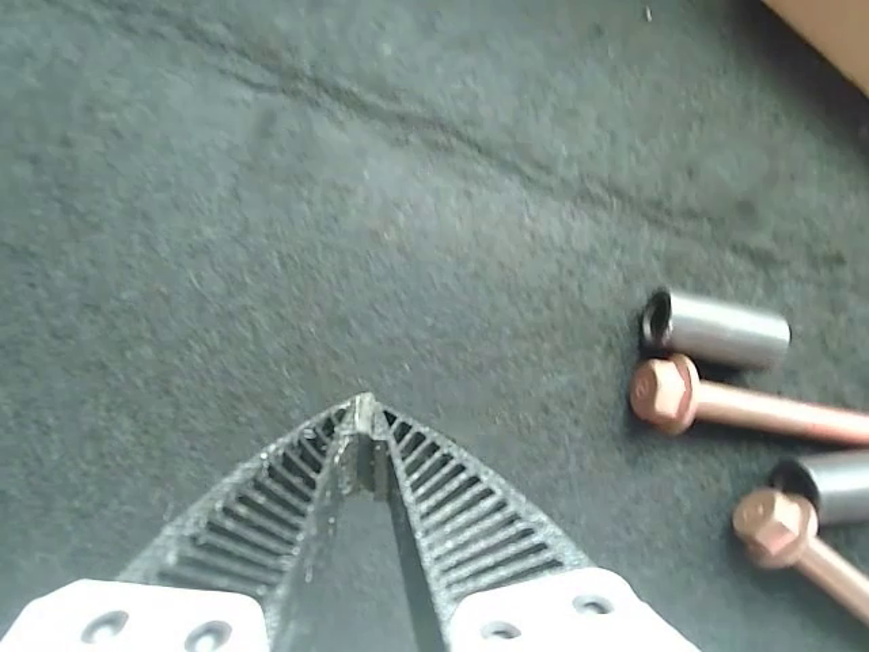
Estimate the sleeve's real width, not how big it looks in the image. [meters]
That'd be about 0.018 metres.

